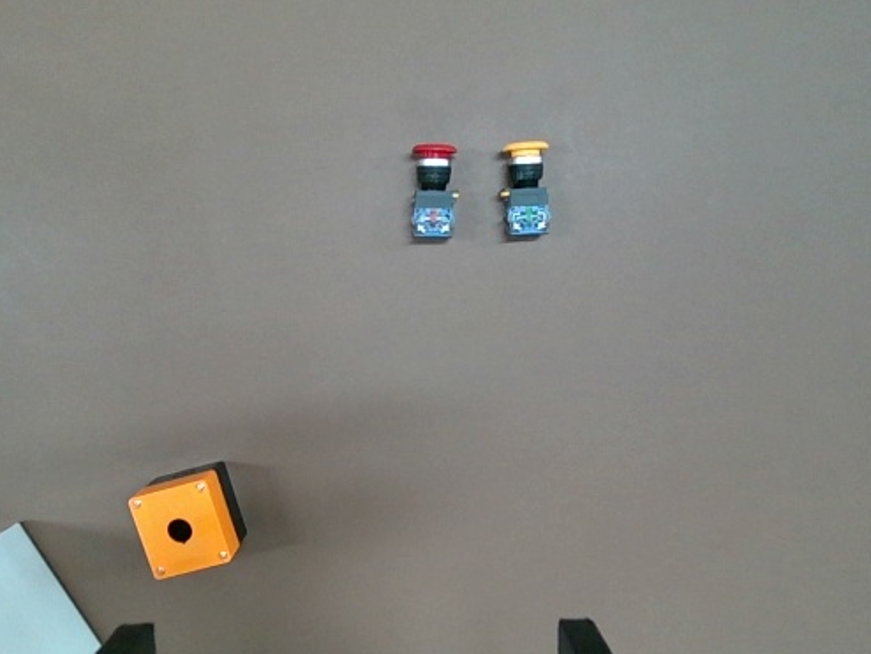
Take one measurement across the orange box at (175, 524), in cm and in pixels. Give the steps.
Physical span ≈ 8.5 cm
Opposite edges: (140, 536), (236, 506)
Span in pixels = √((236 - 140)² + (536 - 506)²) = 101 px
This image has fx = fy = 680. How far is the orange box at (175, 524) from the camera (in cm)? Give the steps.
Depth = focal length · physical span / span in pixels = 680 · 8.5 / 101 = 57.2 cm
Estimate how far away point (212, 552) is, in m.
0.593
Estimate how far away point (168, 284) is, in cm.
61.8
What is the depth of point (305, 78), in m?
0.586
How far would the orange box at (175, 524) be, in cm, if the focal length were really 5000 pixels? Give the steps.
Depth = focal length · physical span / span in pixels = 5000 · 8.5 / 101 = 420.8 cm
